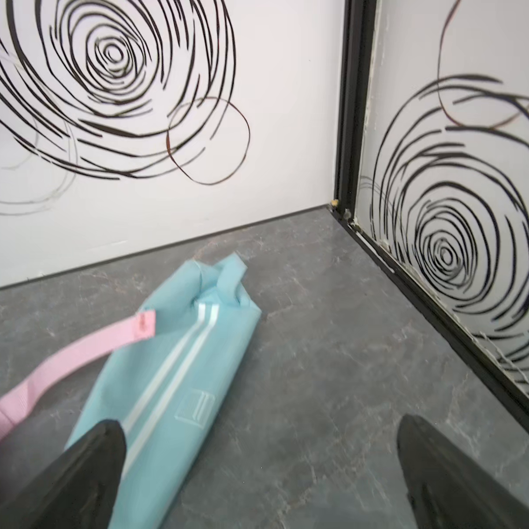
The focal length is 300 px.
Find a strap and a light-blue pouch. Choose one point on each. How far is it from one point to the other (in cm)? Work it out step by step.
Strap: pixel (12, 408), depth ≈ 26.3 cm
Light-blue pouch: pixel (162, 384), depth ≈ 24.7 cm
Offset in the image plane ≈ 14.1 cm
Depth offset = 26.3 − 24.7 = 1.6 cm
Distance = √(offset in the image plane² + depth offset²) = √(14.1² + 1.6²) = 14.2 cm
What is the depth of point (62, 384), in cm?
30.2
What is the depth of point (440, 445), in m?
0.076
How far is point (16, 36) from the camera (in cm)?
33.0
